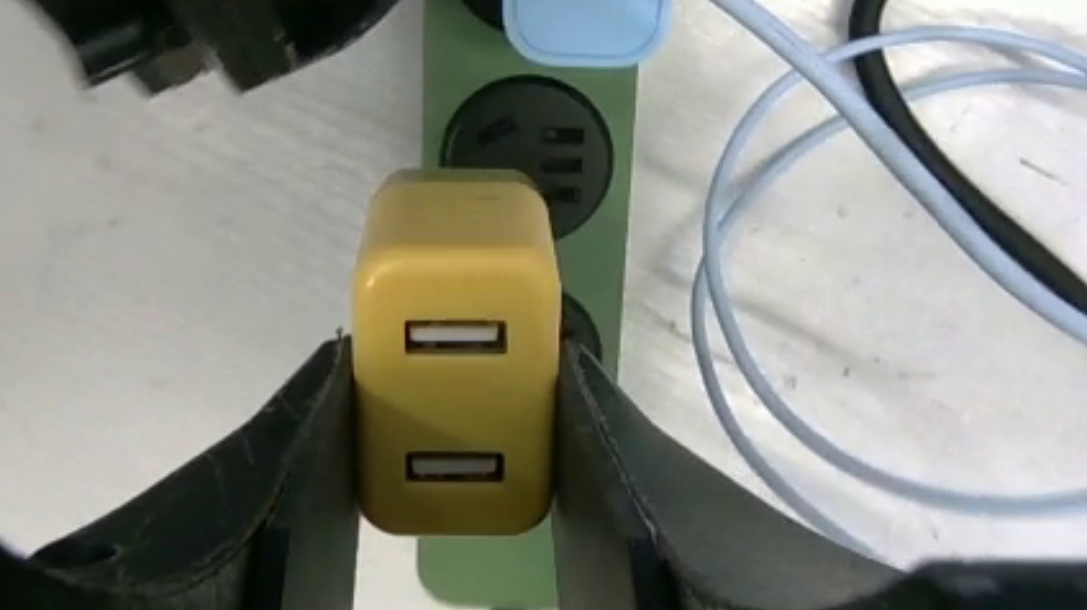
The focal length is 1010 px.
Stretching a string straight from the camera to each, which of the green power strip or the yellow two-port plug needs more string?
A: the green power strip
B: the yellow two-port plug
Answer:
A
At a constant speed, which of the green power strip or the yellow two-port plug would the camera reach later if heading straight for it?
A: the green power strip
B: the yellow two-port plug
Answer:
A
